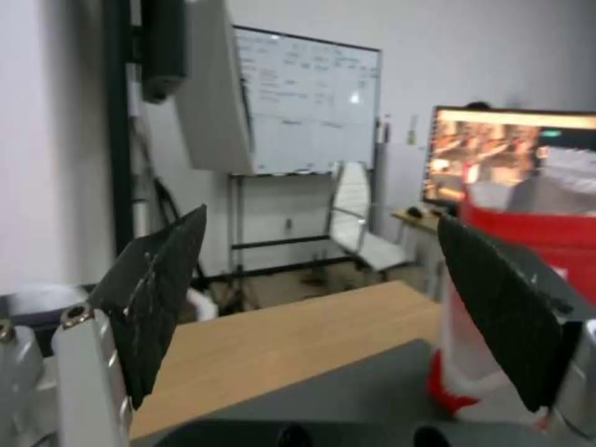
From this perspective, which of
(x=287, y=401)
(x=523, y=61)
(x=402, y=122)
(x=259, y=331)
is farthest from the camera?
(x=523, y=61)

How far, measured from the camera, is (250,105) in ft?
8.875

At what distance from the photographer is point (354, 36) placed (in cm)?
306.3

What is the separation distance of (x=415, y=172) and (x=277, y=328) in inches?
131.88

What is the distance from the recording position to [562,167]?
542 millimetres

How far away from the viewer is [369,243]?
2589 mm

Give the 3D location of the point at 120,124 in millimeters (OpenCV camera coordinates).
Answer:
(-406, -171, 684)

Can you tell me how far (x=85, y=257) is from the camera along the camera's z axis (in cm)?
73.4

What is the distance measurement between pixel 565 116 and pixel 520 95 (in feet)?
11.965

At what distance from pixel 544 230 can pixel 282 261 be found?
297.5 cm

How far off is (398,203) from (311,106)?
4.644 ft

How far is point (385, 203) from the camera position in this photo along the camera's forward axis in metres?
3.509

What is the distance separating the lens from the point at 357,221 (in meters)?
2.451

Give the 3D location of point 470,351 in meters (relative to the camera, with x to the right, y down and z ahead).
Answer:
(0.215, 0.118, 0.371)

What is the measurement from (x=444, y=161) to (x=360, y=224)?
3.020ft

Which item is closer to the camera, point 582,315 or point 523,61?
point 582,315

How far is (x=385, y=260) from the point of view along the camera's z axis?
91.15 inches

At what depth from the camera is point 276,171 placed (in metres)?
2.910

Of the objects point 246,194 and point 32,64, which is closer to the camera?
point 32,64

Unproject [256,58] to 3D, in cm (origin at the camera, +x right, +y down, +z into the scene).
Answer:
(-36.5, -109.2, 263.7)

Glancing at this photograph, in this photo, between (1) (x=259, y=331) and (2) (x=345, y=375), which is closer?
(2) (x=345, y=375)

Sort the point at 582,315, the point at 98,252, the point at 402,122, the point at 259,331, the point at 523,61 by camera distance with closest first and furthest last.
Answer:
the point at 582,315 < the point at 259,331 < the point at 98,252 < the point at 402,122 < the point at 523,61

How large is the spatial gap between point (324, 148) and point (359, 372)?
8.744ft
